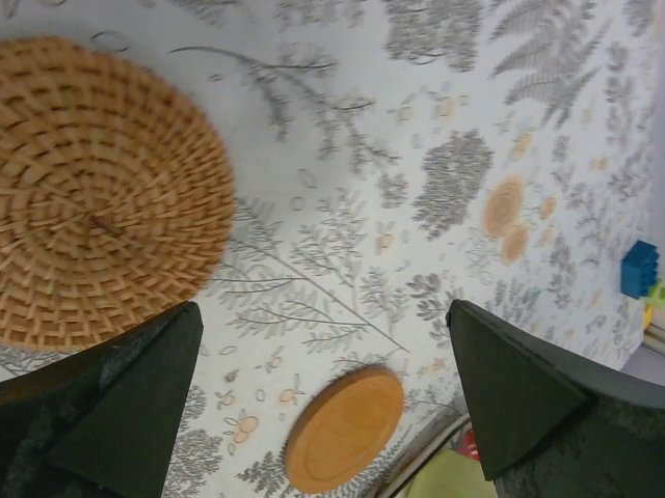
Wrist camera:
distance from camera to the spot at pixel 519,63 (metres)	0.242
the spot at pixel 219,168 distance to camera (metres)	0.159
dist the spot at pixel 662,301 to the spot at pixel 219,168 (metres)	0.571
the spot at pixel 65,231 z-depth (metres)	0.137
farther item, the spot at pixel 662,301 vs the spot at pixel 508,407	spot at pixel 662,301
